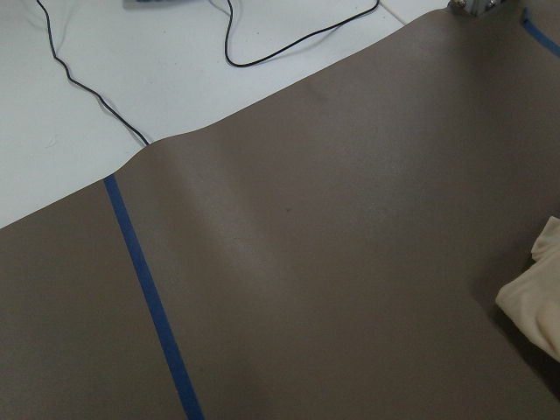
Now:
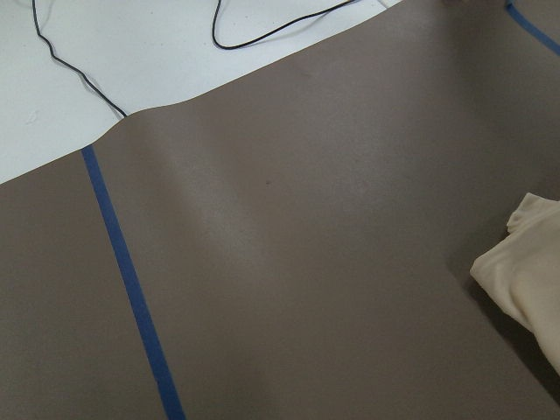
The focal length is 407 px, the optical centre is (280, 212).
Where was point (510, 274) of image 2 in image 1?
[536, 303]
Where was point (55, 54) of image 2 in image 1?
[71, 76]
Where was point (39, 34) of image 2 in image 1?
[55, 56]
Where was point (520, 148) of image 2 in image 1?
[542, 170]
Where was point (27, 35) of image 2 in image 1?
[43, 57]
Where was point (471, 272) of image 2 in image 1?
[496, 301]
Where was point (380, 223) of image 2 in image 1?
[402, 250]
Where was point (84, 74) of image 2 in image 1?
[100, 96]
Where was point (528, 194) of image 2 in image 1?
[551, 218]
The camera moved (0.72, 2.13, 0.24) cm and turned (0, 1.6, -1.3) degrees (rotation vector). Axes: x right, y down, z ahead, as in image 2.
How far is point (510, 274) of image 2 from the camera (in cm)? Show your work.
In image 1: (536, 303)
Lens distortion: small
Corrected for the turn = (536, 303) rotated by (0, -1.6, 1.3) degrees = (518, 307)
Disparity in y = 307 - 274 = 33 px
Pixels from centre = 307 - 212 = 95 px
Depth = (focal length * move down - pixels from centre * move ahead) / disparity = (407 * 2.13 - 95 * 0.24) / 33 = (866.91 - 22.8) / 33 = 844.11 / 33 = 25.6 cm
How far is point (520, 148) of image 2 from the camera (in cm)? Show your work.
In image 1: (542, 170)
Lens distortion: small
Corrected for the turn = (542, 170) rotated by (0, -1.6, 1.3) degrees = (527, 176)
Disparity in y = 176 - 148 = 28 px
Pixels from centre = 176 - 212 = -36 px
Depth = (focal length * move down - pixels from centre * move ahead) / disparity = (407 * 2.13 - (-36) * 0.24) / 28 = (866.91 - (-8.64)) / 28 = 875.55 / 28 = 31.3 cm
